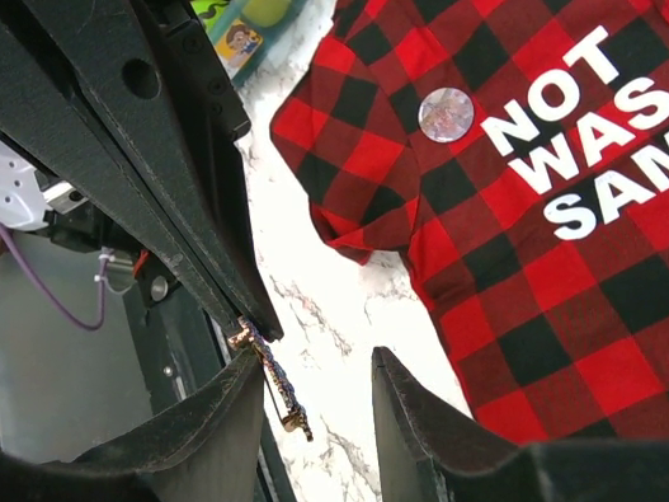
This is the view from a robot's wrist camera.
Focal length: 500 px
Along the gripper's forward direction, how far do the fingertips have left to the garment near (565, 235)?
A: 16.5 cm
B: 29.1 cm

A

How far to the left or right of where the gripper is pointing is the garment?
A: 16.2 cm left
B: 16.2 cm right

B

